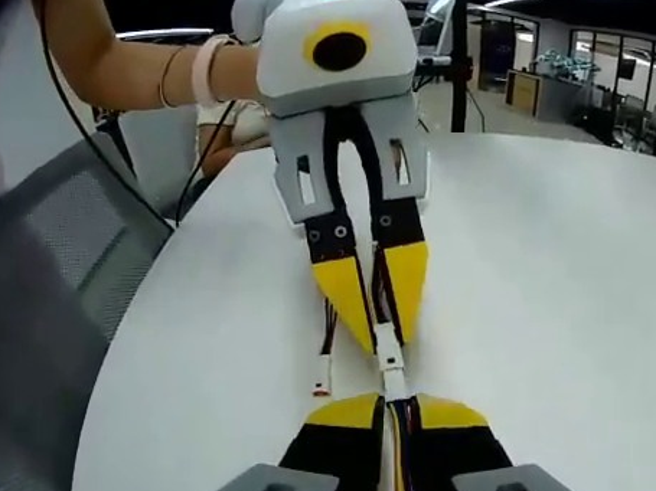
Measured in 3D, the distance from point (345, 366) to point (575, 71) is 5663 millimetres.
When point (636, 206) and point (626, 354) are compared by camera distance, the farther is point (636, 206).
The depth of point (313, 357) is 186 millimetres.
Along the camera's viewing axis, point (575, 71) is 3057 millimetres out.
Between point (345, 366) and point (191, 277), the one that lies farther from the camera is point (191, 277).
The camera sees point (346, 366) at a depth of 177 millimetres.
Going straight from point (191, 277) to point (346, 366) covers 180 millimetres.
